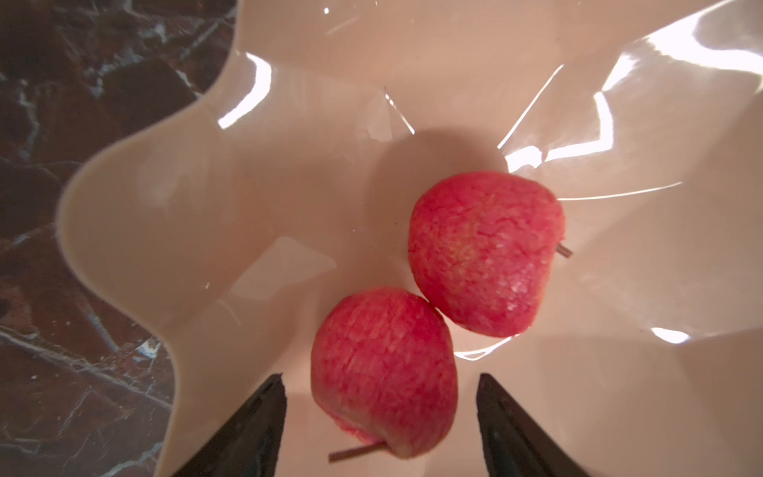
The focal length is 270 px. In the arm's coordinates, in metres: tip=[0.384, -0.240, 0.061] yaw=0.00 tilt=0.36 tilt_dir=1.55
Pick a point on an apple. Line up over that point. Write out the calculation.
Apple: at (382, 361)
Where the gripper would land: (378, 392)
Gap right in the picture ≈ 0.001 m
Gap up in the picture ≈ 0.017 m
Picture right, in the arm's axes = (cos(yaw), sin(yaw)) = (cos(0.00), sin(0.00)) = (1.000, 0.000)
Picture up, in the arm's axes = (-sin(yaw), cos(yaw)) = (0.000, 1.000)
Move = gap right × picture right + gap up × picture up = 0.001 × (1.000, 0.000) + 0.017 × (0.000, 1.000) = (0.001, 0.017) m
Target = tip + move = (0.384, -0.240) + (0.001, 0.017) = (0.385, -0.223) m
Length of the move = √(0.001² + 0.017²) = 0.017 m
Already lined up (within 0.02 m)? 0.017 < 0.02, so yes
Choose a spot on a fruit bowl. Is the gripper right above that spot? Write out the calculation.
Fruit bowl: at (239, 216)
Where the gripper would land: (378, 392)
Gap right in the picture ≈ -0.048 m
Gap up in the picture ≈ 0.058 m
Picture right, in the arm's axes = (cos(yaw), sin(yaw)) = (cos(0.00), sin(0.00)) = (1.000, 0.000)
Picture up, in the arm's axes = (-sin(yaw), cos(yaw)) = (0.000, 1.000)
Move = gap right × picture right + gap up × picture up = -0.048 × (1.000, 0.000) + 0.058 × (0.000, 1.000) = (-0.048, 0.058) m
Target = tip + move = (0.384, -0.240) + (-0.048, 0.058) = (0.336, -0.182) m
Length of the move = √((-0.048)² + 0.058²) = 0.075 m
Lined up (within 0.02 m)? 0.075 ≥ 0.02, so no
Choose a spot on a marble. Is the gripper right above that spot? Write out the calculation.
Marble: at (104, 65)
Where the gripper would land: (378, 392)
Gap right in the picture ≈ -0.125 m
Gap up in the picture ≈ 0.122 m
Picture right, in the arm's axes = (cos(yaw), sin(yaw)) = (cos(0.00), sin(0.00)) = (1.000, 0.000)
Picture up, in the arm's axes = (-sin(yaw), cos(yaw)) = (0.000, 1.000)
Move = gap right × picture right + gap up × picture up = -0.125 × (1.000, 0.000) + 0.122 × (0.000, 1.000) = (-0.125, 0.122) m
Target = tip + move = (0.384, -0.240) + (-0.125, 0.122) = (0.259, -0.118) m
Length of the move = √((-0.125)² + 0.122²) = 0.175 m
Lined up (within 0.02 m)? 0.175 ≥ 0.02, so no
